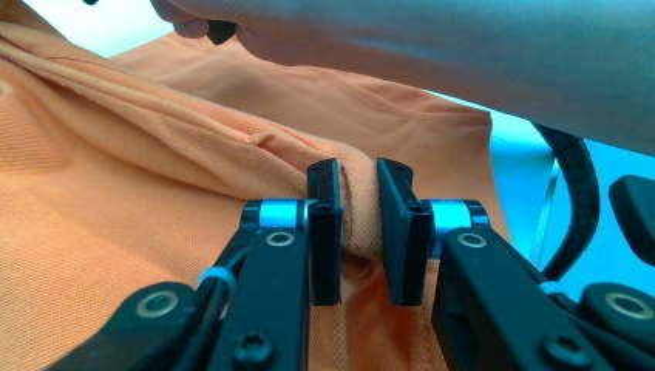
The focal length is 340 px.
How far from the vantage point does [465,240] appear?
3.02 inches

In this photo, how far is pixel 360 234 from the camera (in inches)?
4.30

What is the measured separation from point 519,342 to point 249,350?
39mm

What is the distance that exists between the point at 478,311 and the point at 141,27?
382mm

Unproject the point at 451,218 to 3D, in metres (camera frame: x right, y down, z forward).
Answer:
(0.032, 0.009, 0.087)

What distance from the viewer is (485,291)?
6.0 centimetres

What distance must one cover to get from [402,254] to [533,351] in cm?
4.2

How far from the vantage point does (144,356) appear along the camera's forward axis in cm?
4.6

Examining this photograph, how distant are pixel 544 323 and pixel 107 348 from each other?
66mm

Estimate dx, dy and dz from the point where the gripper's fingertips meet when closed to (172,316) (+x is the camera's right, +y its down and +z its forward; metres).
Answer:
(-0.035, 0.019, -0.057)

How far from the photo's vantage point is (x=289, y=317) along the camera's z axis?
0.053 meters

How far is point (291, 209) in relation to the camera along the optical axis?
0.298 feet

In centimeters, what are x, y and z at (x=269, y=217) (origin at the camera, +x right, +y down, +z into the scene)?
(-1.6, 0.8, 9.0)

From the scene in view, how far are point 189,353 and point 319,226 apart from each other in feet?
0.137

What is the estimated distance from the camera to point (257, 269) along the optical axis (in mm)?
65

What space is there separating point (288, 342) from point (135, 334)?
0.024 metres

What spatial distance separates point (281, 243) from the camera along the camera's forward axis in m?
0.074

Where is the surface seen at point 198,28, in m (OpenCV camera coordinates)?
(-0.079, -0.096, 0.203)

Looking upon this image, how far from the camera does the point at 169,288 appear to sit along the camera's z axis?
61 millimetres

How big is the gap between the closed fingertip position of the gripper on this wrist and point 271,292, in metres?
0.059

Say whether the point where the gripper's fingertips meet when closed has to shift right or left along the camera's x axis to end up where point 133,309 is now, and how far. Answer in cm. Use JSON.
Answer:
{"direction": "left", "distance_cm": 4.3}
